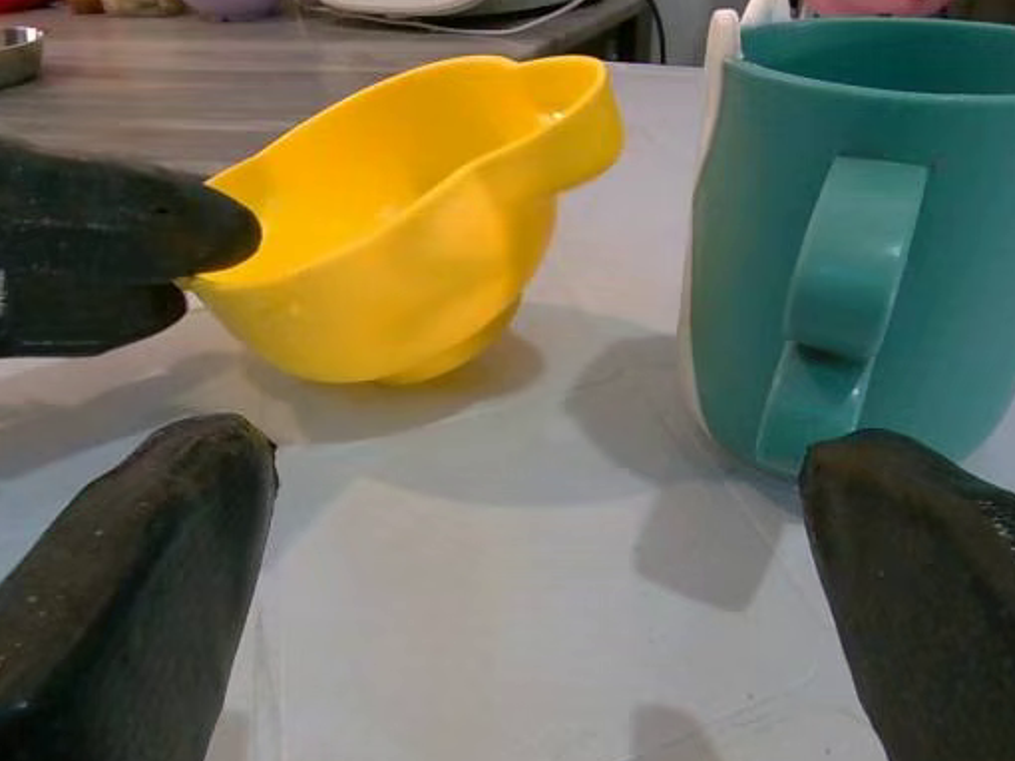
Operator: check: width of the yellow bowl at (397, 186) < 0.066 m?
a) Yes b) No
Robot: b) No
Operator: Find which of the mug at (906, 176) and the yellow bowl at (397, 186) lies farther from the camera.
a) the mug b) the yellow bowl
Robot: b) the yellow bowl
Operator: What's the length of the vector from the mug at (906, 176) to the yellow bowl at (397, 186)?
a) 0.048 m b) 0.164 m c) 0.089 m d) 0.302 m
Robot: b) 0.164 m
